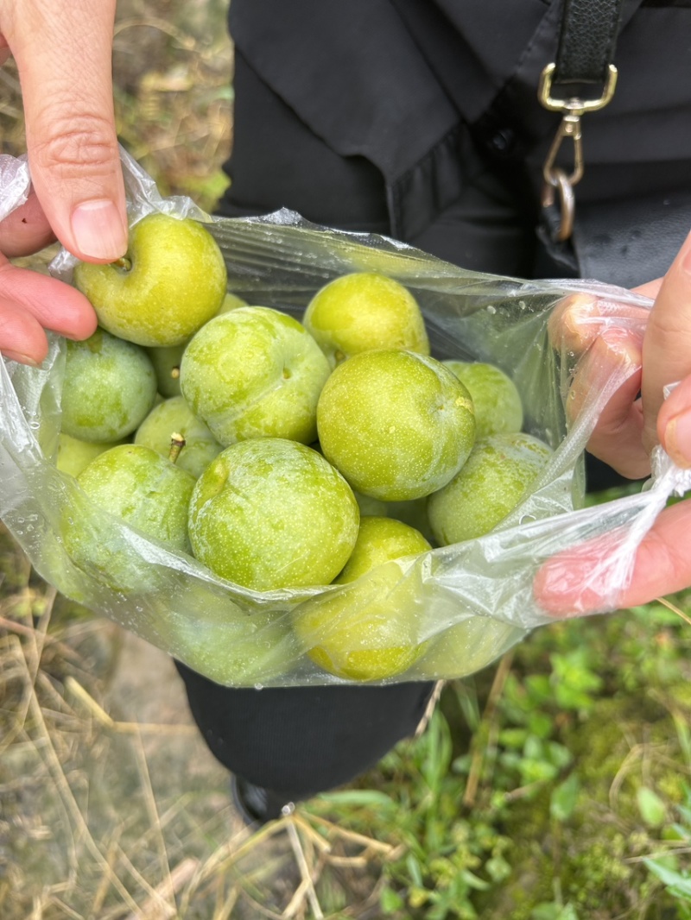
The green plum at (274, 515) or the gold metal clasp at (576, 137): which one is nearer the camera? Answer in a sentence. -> In the comparison between the green plum at (274, 515) and the gold metal clasp at (576, 137), the closer to the camera is the green plum.
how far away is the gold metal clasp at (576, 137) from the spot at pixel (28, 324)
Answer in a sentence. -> The gold metal clasp at (576, 137) lies at a distance from the spot at pixel (28, 324) of about 17.6cm.
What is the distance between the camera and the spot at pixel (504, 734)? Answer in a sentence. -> The spot at pixel (504, 734) lies at roughly 45.2cm from the camera.
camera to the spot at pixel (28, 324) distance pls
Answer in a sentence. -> In this image, the depth of the spot at pixel (28, 324) is roughly 29.6cm.
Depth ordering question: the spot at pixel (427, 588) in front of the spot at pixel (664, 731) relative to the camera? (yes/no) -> Yes
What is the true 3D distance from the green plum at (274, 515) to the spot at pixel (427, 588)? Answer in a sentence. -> A string stretched from the green plum at (274, 515) to the spot at pixel (427, 588) would measure 4.7cm.
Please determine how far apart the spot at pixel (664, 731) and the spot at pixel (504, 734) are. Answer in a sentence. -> The spot at pixel (664, 731) and the spot at pixel (504, 734) are 6.7cm apart.
